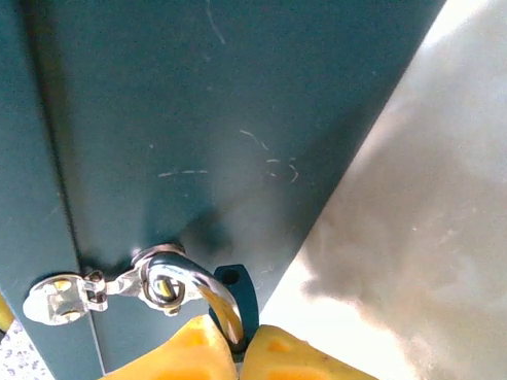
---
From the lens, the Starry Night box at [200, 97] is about 56 mm away.
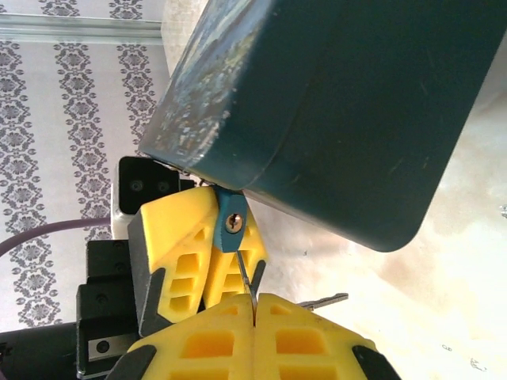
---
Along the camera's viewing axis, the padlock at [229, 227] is 131 mm out.
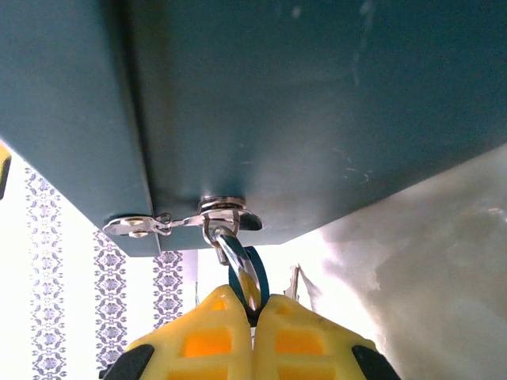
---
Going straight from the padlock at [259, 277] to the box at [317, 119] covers 55 mm.
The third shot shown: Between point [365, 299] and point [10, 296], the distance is 853 mm.
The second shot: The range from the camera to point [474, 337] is 152 mm.
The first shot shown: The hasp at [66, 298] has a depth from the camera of 86 mm.
